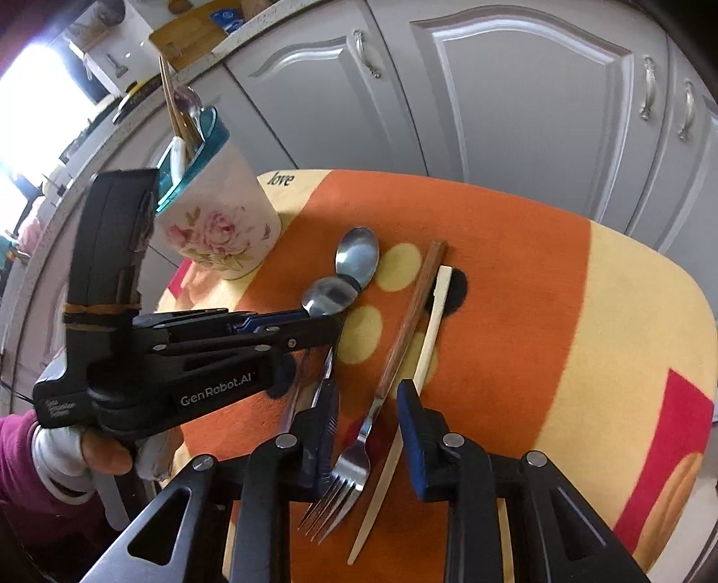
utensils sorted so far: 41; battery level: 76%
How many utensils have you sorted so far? 41 utensils
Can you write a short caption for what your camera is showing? Grippers hover over spoons, a fork and a pale stick on a colourful orange surface in a kitchen.
Depth reading at the wooden-handled fork @ column 359, row 449? It's about 5.8 inches away.
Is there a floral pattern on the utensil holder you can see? Yes, pink flowers.
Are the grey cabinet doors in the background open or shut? Shut
